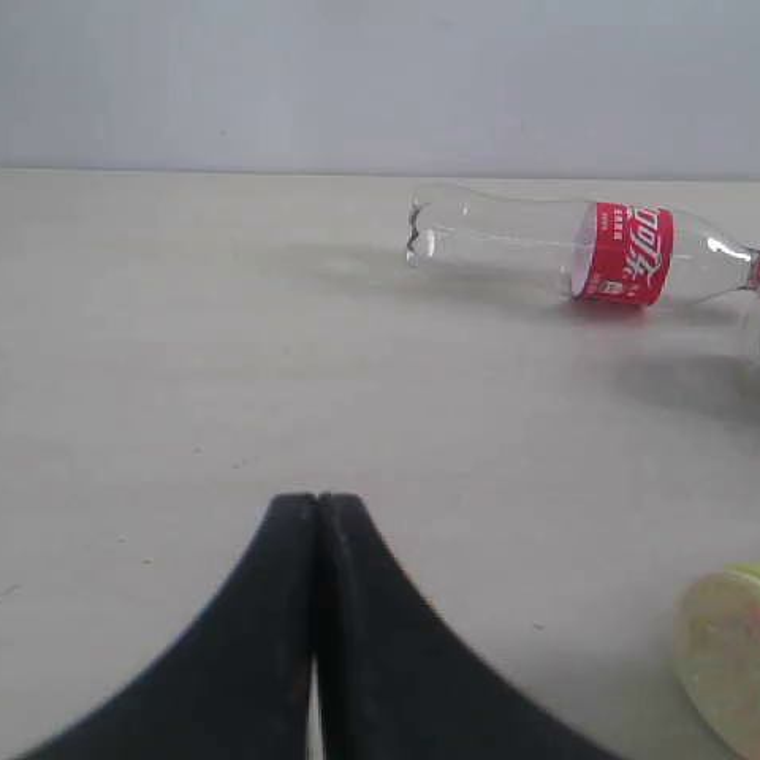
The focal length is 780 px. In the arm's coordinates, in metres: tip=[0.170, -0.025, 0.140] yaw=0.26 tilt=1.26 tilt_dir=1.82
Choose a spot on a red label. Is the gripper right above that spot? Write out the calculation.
Red label: pixel (629, 268)
Spot straight below the gripper: below the image
Offset right in the image ≈ 0.195 m
Offset up in the image ≈ 0.331 m
Image right, in the arm's axes = (cos(yaw), sin(yaw)) = (cos(0.26), sin(0.26)) = (0.966, 0.257)
Image up, in the arm's axes = (-sin(yaw), cos(yaw)) = (-0.257, 0.966)
Move = offset right * image right + offset up * image up = 0.195 * (0.966, 0.257) + 0.331 * (-0.257, 0.966) = (0.103, 0.370) m
Goal = tip + move = (0.170, -0.025) + (0.103, 0.370) = (0.273, 0.345) m
Distance to move = sqrt(0.103^2 + 0.370^2) = 0.384 m
Lined up (within 0.02 m)? 0.384 >= 0.02, so no
